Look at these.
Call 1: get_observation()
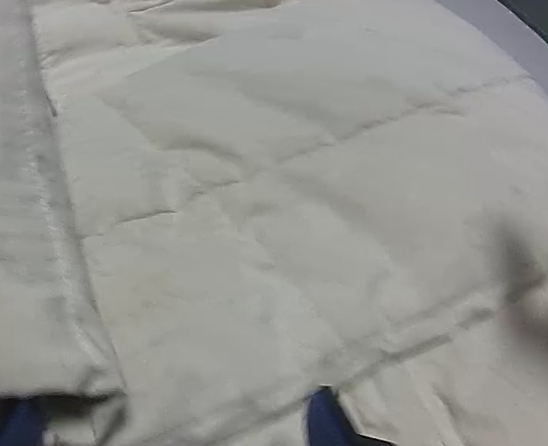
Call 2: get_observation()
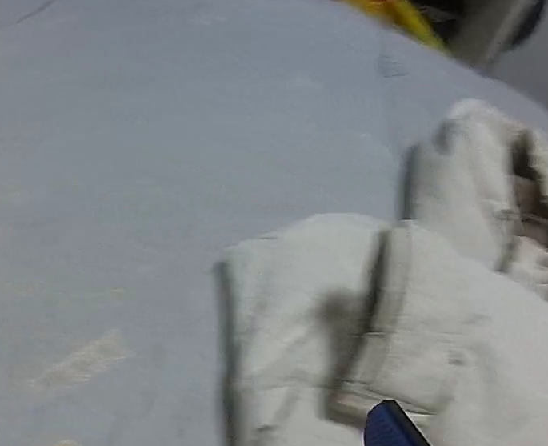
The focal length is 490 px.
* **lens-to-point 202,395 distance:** 29.7 centimeters
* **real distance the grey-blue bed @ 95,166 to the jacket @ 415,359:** 30.9 centimeters
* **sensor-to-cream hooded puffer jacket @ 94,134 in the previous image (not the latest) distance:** 21.8 centimeters
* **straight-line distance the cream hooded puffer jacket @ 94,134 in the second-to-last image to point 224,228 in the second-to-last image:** 7.8 centimeters
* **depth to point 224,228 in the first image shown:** 20.4 centimeters
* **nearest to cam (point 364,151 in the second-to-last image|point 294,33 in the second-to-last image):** point 364,151 in the second-to-last image
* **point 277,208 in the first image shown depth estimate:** 21.5 centimeters
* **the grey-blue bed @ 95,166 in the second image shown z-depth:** 40.9 centimeters
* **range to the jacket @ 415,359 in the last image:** 23.7 centimeters
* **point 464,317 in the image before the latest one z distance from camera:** 20.3 centimeters
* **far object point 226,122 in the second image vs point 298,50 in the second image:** point 298,50 in the second image
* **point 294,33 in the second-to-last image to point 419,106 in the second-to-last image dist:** 9.1 centimeters
